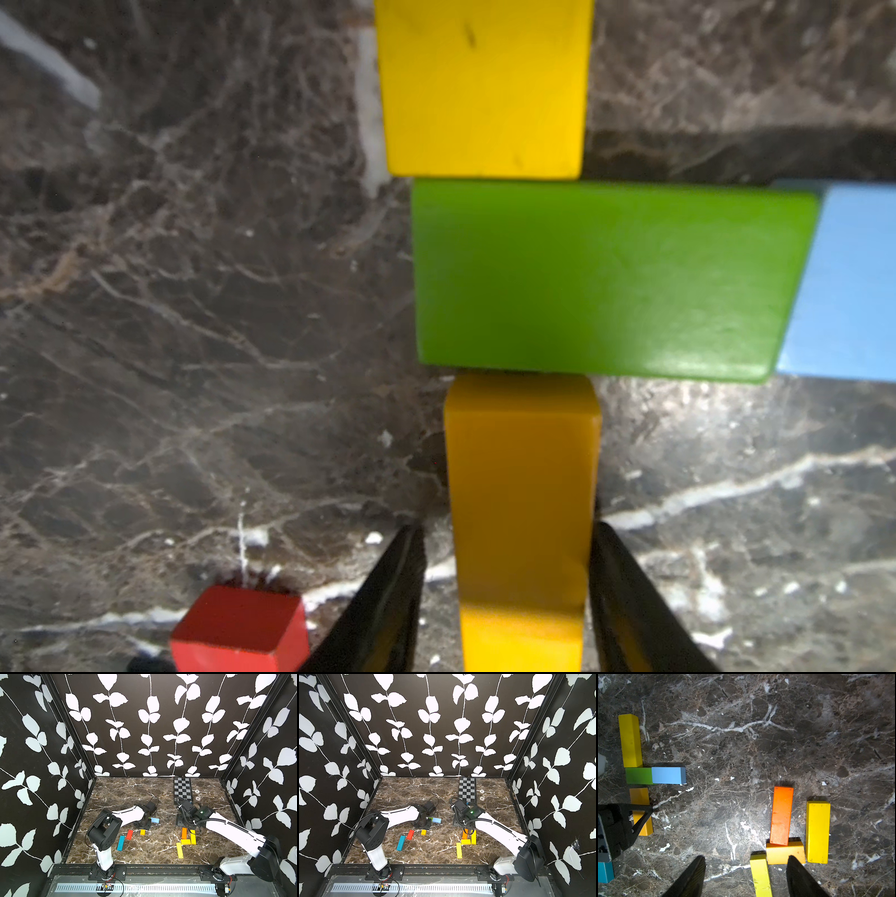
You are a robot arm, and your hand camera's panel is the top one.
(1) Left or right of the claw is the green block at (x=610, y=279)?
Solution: right
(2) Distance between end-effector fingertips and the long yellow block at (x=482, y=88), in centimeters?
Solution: 9.2
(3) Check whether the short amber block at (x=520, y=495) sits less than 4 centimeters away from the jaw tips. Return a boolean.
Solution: true
